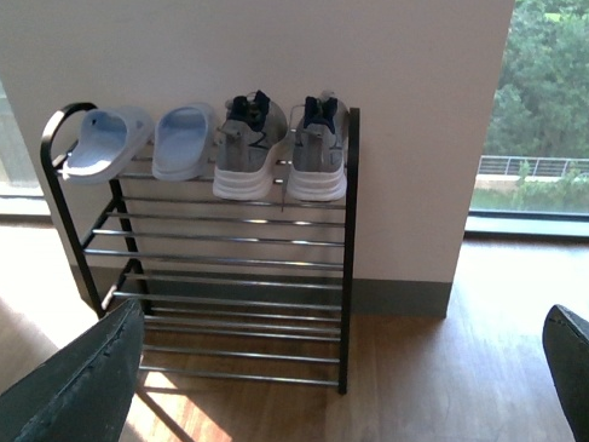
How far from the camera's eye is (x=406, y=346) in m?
1.07

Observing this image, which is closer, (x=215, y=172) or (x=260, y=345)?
(x=215, y=172)

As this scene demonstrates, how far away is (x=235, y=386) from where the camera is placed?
0.99 m

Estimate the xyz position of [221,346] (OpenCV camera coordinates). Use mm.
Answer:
(-161, 280, 1083)

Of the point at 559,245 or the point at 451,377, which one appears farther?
the point at 559,245

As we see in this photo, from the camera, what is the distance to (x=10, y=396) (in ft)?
0.23

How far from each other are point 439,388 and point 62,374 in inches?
40.08

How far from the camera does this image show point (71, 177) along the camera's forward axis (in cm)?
71.0

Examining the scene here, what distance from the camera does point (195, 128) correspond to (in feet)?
2.48

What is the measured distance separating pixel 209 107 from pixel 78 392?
756 mm

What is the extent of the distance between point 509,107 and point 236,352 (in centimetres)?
86.2

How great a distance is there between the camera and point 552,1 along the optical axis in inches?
39.58

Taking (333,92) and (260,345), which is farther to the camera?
(260,345)

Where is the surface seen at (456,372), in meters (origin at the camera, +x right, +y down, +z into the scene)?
(0.342, 0.319, 1.013)

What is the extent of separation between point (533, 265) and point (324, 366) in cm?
65.4

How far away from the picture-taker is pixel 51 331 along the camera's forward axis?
114.9cm

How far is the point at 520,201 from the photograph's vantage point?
4.279 feet
